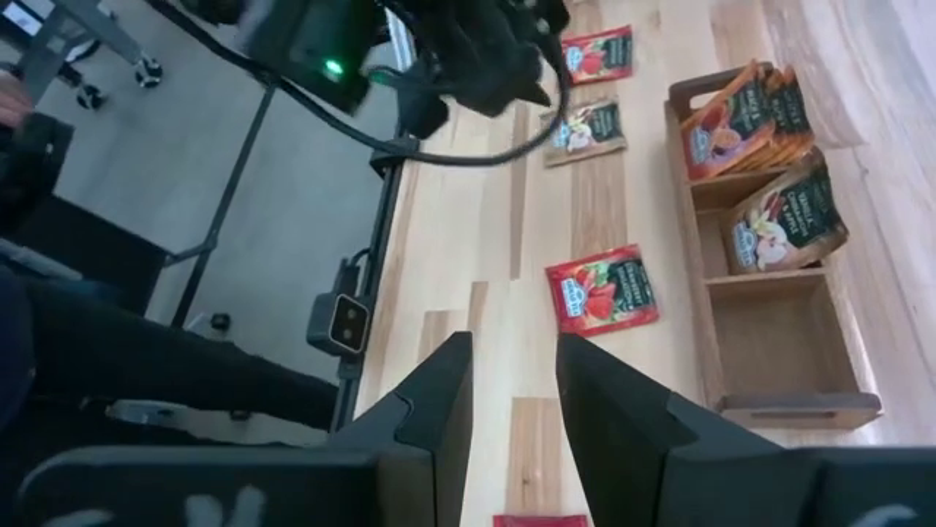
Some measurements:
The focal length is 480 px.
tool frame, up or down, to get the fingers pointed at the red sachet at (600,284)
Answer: down
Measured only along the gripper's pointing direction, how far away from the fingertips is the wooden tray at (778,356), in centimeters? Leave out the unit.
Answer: 16.7
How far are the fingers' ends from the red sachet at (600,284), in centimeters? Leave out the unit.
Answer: 27.9
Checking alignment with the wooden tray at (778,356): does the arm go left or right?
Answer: right
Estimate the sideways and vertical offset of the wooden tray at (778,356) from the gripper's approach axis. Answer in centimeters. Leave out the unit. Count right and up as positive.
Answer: (18.8, -10.5)
